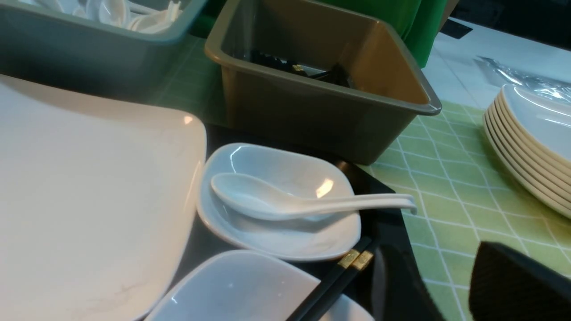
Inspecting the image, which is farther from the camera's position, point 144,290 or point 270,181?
point 270,181

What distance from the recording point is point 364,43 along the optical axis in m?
0.59

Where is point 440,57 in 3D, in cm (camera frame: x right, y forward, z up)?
(30.1, 83.3, 22.6)

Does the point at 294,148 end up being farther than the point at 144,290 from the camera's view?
Yes

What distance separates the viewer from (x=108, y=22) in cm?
47.4

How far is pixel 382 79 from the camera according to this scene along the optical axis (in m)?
0.52

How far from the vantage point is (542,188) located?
0.44 m

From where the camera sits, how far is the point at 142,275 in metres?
0.26

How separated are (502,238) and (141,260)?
1.075 ft

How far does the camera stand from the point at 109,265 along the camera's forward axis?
25.9cm

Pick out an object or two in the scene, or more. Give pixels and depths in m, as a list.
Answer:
- chopsticks (338, 276): 0.258 m

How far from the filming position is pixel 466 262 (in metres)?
0.35

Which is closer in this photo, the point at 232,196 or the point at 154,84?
the point at 232,196

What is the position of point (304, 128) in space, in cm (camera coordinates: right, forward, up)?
(1.1, 41.1, 4.0)

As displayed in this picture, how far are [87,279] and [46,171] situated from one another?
109 mm

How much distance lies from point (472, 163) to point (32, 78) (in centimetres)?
49.3

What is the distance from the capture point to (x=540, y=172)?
17.34 inches

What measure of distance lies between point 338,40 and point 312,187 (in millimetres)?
322
